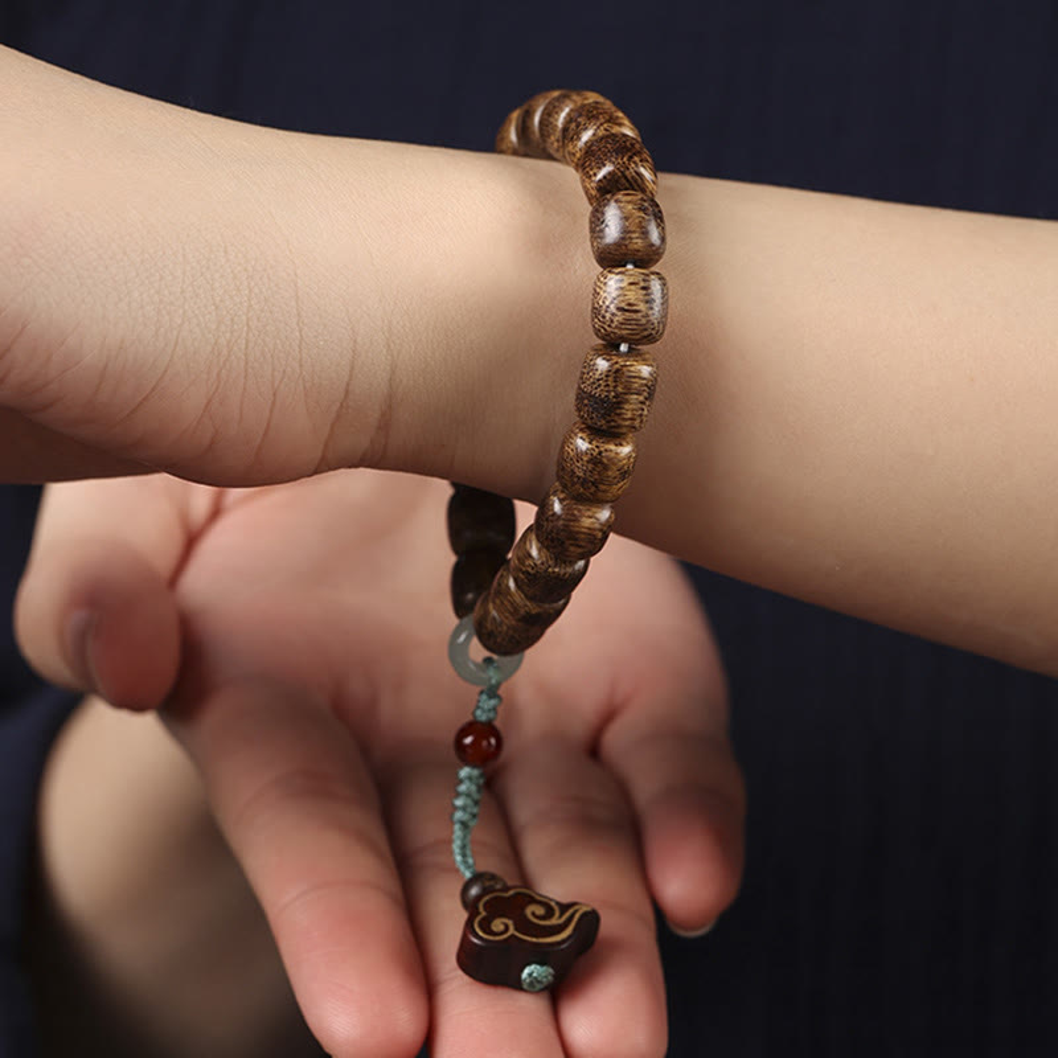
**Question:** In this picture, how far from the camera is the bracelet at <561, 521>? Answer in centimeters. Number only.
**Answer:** 24.6

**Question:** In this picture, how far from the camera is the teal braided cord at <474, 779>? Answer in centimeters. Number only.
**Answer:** 27.1

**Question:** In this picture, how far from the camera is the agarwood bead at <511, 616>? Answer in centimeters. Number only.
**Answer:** 25.6

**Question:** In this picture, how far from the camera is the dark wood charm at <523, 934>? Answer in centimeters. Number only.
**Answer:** 23.7

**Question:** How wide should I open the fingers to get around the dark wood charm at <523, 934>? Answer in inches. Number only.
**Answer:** 0.7

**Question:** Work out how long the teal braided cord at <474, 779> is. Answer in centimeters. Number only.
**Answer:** 3.0

